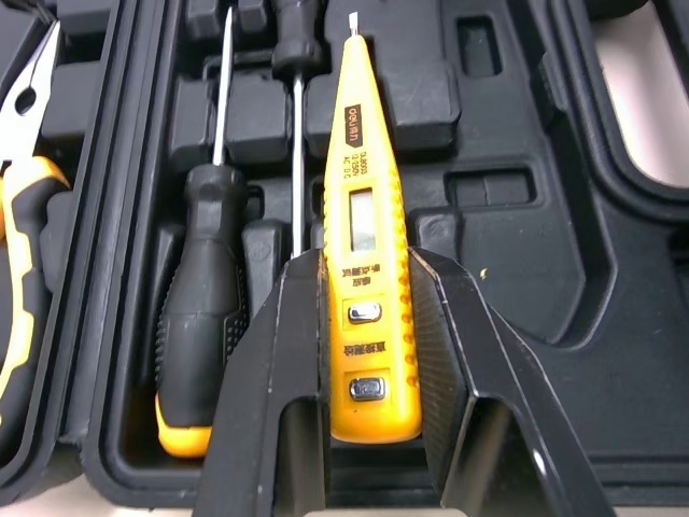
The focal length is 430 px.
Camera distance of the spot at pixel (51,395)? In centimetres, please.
11.1
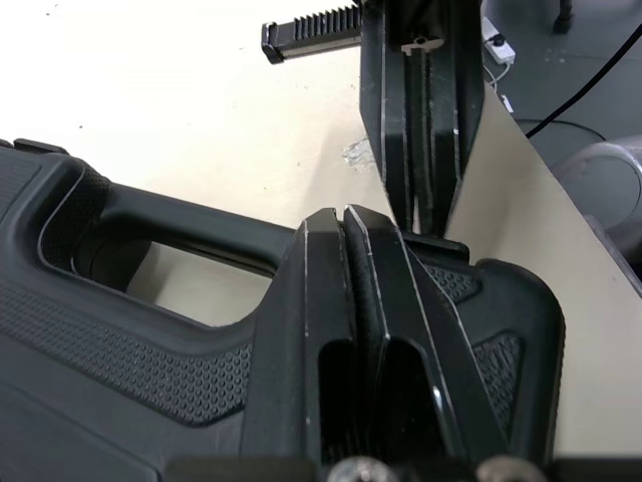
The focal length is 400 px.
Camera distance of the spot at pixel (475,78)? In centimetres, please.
11.4
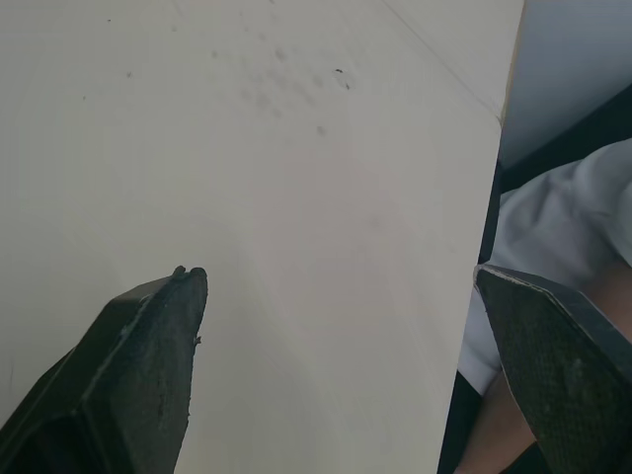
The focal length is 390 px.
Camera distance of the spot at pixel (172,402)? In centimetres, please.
7.4
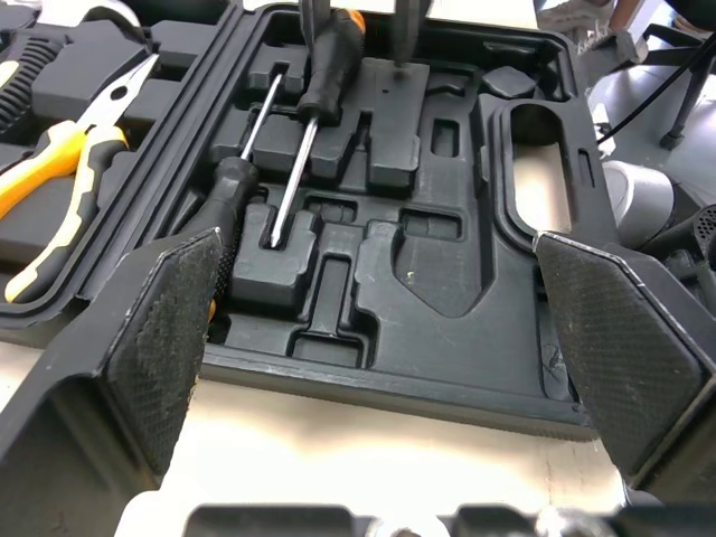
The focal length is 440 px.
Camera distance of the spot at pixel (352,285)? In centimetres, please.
17.2
